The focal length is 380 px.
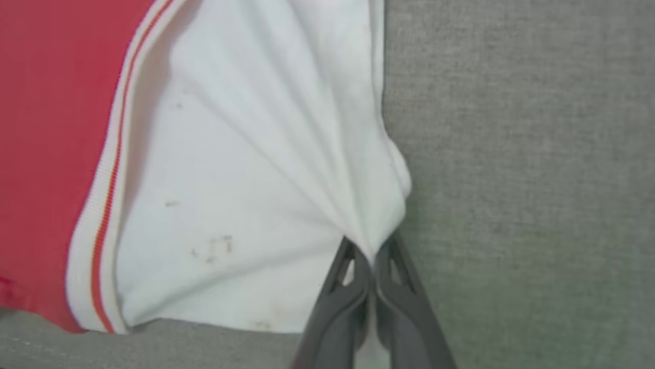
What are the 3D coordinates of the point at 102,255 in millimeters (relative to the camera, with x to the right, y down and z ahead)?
(-79, 25, 137)

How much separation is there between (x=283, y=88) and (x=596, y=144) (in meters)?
0.094

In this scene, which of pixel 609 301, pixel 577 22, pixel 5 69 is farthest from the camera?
pixel 5 69

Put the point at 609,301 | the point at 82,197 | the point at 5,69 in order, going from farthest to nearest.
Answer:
the point at 5,69, the point at 82,197, the point at 609,301

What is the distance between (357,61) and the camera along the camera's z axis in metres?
0.123

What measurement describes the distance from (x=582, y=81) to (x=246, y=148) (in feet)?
0.352

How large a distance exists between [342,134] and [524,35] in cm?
6.8

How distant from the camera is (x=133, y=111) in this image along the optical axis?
0.455ft

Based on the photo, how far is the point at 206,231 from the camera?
0.126 metres

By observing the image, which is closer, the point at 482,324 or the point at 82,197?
the point at 482,324

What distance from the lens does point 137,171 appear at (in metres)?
0.139

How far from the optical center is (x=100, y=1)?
0.157m

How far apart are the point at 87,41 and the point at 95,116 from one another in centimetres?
3.1

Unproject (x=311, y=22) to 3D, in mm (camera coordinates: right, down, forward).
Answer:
(-5, -53, 128)

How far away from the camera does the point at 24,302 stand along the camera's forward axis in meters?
0.161

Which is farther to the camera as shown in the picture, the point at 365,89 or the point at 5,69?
the point at 5,69

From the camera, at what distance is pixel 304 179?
0.356 feet

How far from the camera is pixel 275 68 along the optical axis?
0.117m

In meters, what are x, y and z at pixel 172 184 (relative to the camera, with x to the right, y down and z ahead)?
(-0.052, 0.000, 0.133)

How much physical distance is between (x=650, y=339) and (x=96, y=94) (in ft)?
0.659

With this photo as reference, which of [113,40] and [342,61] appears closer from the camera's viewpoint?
[342,61]

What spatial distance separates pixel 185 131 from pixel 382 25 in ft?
0.247

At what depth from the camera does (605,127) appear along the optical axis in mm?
105
